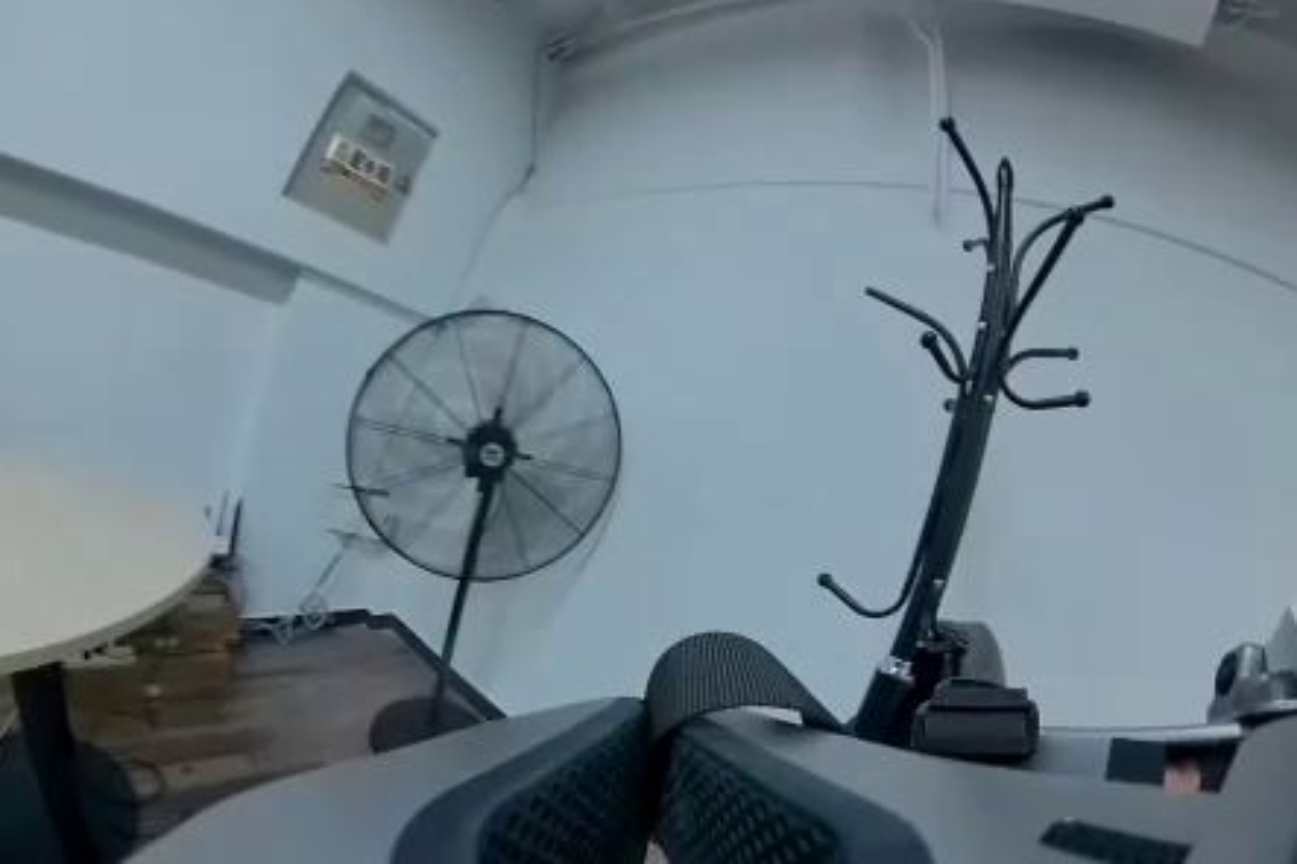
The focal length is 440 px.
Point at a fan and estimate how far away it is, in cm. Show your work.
Position in the image: (481, 429)
Edges: (377, 535), (599, 517)
Size in the image = sqrt((599 - 377)^2 + (535 - 517)^2) = 223 px
Real size ≈ 74.6 cm
Depth = focal length * real size / size in the image = 440 * 74.6 / 223 = 147.2 cm
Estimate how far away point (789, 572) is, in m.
1.23
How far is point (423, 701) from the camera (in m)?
1.69
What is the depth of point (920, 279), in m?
1.14
